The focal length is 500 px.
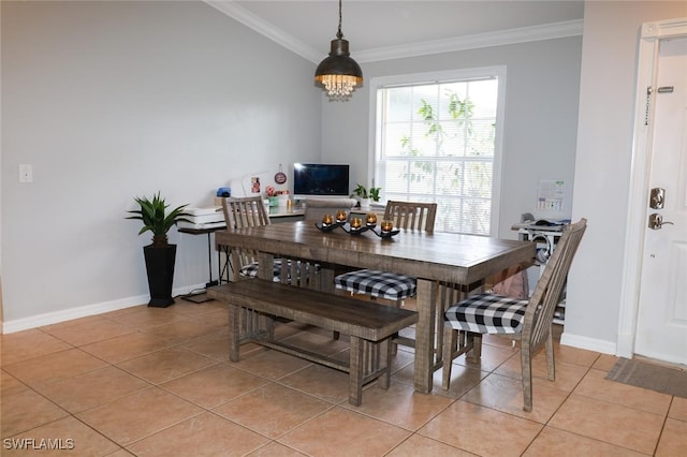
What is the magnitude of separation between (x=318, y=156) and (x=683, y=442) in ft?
15.5

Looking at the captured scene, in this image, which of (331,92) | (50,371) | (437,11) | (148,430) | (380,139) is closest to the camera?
(148,430)

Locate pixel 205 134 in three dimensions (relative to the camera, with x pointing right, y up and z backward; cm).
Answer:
(-134, 92, -483)

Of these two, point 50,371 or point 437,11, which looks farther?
point 437,11

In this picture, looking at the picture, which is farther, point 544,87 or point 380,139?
point 380,139

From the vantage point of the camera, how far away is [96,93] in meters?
3.98

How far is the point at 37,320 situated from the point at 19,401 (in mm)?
1376

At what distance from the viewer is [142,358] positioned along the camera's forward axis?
3.18 m

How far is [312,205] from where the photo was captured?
4422 mm

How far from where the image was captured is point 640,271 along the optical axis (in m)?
3.28

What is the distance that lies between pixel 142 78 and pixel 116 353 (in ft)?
7.76

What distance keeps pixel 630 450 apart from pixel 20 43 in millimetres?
4442

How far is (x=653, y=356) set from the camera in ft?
10.8

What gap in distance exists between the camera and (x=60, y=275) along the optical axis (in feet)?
12.8

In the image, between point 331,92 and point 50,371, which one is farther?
point 331,92

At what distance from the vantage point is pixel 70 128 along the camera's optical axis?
3846mm

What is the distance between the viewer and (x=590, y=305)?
11.3 ft

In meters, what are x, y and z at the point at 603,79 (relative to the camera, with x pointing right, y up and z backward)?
(1.73, 0.99, -3.29)

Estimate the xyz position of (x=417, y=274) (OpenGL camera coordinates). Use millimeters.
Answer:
(362, -225, -2439)

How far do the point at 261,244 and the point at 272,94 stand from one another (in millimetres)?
2884

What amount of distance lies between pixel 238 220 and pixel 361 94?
2.72 m

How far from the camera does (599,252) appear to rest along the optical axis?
3385 millimetres

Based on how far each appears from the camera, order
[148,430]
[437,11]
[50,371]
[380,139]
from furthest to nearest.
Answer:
[380,139], [437,11], [50,371], [148,430]
